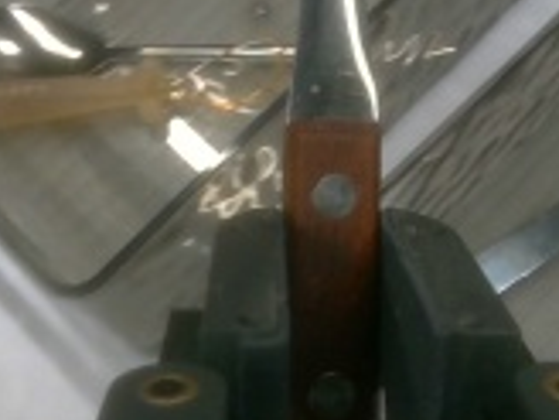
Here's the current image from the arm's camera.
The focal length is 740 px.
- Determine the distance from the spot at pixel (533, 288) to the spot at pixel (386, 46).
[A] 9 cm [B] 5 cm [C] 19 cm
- [A]
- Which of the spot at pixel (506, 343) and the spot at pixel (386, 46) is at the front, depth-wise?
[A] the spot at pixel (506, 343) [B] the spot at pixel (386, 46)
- [A]
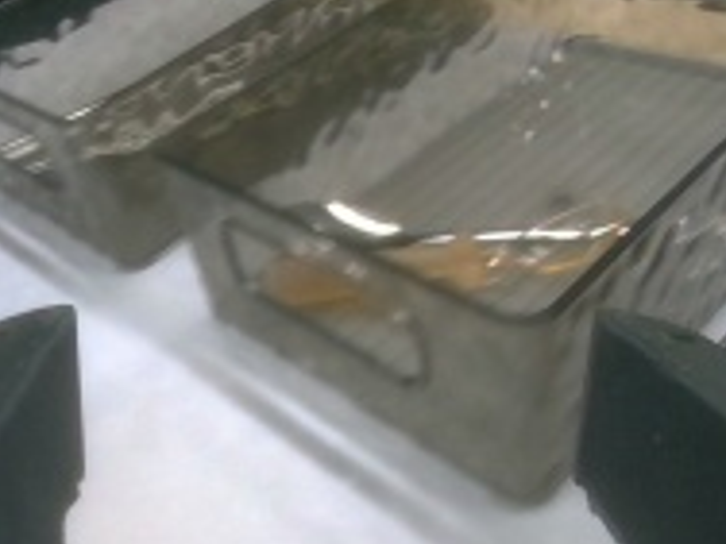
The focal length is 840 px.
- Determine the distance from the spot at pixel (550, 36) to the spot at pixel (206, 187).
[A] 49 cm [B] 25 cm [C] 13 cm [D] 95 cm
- [B]
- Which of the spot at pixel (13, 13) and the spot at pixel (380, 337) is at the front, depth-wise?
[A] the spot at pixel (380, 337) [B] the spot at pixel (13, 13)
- [A]
